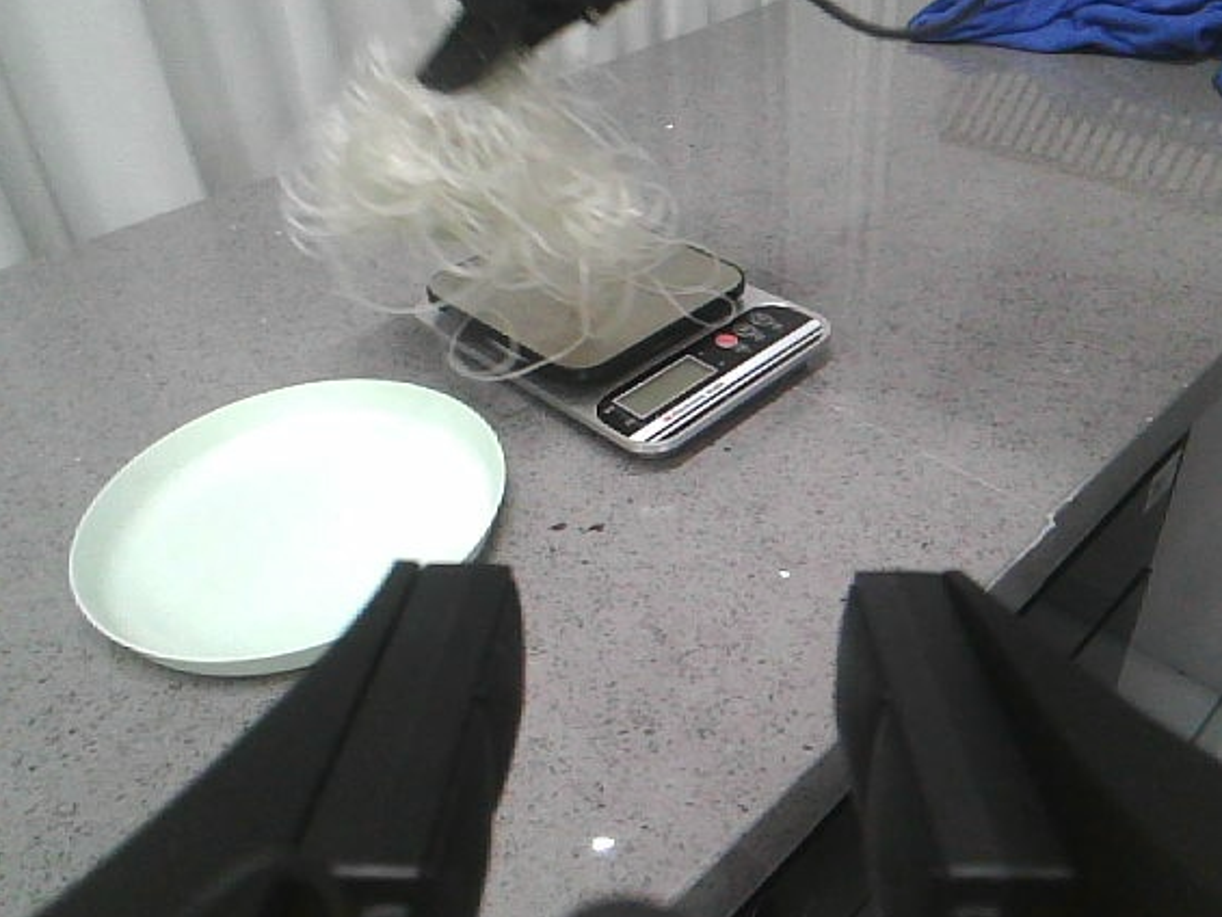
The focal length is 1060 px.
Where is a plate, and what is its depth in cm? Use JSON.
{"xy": [241, 541], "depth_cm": 47.5}
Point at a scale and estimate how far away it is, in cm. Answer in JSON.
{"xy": [693, 353], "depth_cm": 54.8}
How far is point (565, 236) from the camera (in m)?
0.463
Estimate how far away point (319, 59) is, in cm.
81.5
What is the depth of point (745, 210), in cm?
73.7
